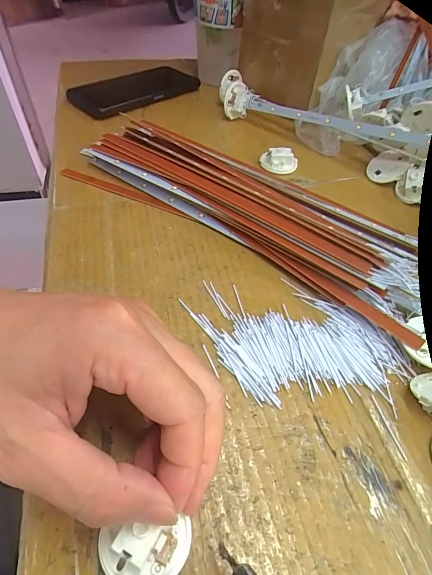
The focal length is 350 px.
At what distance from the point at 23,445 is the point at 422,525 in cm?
17.8

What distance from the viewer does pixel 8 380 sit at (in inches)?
4.93

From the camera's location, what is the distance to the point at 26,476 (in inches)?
4.90

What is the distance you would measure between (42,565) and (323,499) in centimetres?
12.8

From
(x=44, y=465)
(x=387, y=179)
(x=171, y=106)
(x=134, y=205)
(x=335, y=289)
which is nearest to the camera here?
(x=44, y=465)

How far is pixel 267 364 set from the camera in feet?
0.70

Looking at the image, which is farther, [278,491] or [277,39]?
[277,39]

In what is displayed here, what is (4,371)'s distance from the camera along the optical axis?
0.12 metres

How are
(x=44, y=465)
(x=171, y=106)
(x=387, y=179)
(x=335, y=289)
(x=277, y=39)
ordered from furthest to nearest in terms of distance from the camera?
(x=171, y=106) > (x=277, y=39) > (x=387, y=179) > (x=335, y=289) > (x=44, y=465)

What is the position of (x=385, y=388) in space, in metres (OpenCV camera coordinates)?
(0.100, 0.060, 0.210)

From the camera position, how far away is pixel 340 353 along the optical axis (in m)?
0.22

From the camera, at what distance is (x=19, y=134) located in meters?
1.34

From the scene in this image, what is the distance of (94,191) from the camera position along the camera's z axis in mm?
324

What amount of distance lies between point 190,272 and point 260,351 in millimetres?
81

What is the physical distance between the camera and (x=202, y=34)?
1.486 ft

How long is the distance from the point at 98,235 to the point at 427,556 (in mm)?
279

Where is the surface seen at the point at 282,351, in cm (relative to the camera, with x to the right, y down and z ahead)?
(4.1, 3.9, 21.9)

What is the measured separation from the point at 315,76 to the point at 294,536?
416 millimetres

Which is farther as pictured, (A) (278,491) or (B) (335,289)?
(B) (335,289)

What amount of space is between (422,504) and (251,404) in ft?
0.31

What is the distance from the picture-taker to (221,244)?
28.5 cm

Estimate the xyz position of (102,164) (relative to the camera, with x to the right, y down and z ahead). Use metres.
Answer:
(-0.109, -0.118, 0.341)

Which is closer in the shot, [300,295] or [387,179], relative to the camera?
[300,295]
